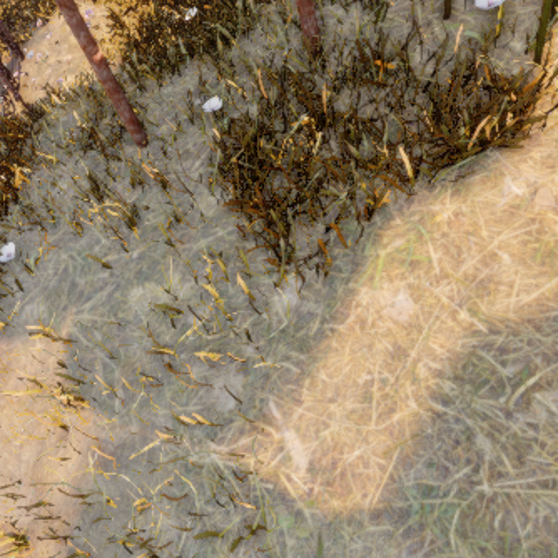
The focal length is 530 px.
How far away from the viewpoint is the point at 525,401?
366 centimetres

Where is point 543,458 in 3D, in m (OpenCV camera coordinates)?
(1.61, 1.13, 3.42)

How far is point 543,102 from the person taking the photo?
16.8 feet

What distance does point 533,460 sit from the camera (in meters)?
3.43

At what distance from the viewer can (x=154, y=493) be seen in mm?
3949

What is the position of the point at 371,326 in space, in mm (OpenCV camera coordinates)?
(693, 398, 4278)

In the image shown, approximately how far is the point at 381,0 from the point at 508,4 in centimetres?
130

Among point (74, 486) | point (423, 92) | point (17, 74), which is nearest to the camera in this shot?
point (74, 486)

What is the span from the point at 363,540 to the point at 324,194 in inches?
118

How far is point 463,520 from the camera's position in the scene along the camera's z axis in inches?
131

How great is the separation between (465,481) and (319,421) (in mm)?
1046

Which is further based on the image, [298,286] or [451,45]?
[451,45]

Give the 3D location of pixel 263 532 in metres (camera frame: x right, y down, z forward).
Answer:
(-0.11, 1.83, 3.63)

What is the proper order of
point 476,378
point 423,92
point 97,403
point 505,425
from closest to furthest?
point 505,425, point 476,378, point 97,403, point 423,92

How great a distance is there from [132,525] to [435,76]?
193 inches

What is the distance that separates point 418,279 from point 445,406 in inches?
41.8

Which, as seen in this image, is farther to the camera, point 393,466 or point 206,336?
point 206,336

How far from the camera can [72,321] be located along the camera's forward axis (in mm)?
5366

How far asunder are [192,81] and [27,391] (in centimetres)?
430

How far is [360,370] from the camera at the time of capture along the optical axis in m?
4.10

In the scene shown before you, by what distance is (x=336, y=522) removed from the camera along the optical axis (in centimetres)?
353

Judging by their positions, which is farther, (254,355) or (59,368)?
(59,368)

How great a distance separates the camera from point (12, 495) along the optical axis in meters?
4.41
